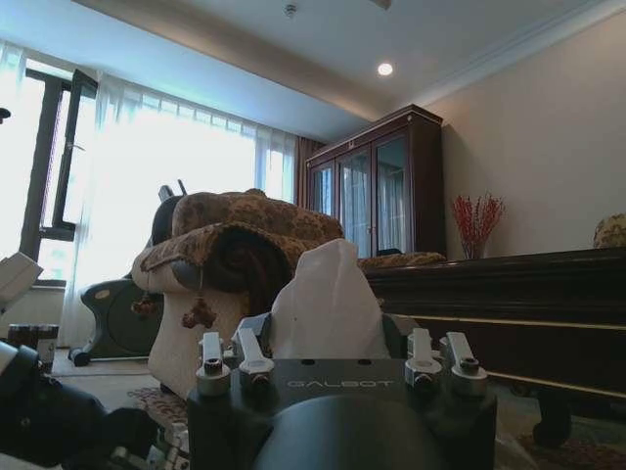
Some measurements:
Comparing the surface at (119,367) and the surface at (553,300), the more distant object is the surface at (119,367).
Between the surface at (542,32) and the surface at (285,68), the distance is 6.6 feet.
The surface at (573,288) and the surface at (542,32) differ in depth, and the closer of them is the surface at (573,288).
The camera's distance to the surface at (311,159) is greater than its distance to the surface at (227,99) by 2.1 feet.
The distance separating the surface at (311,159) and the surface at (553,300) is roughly 12.7 feet.
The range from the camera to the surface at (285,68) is 11.1 feet.
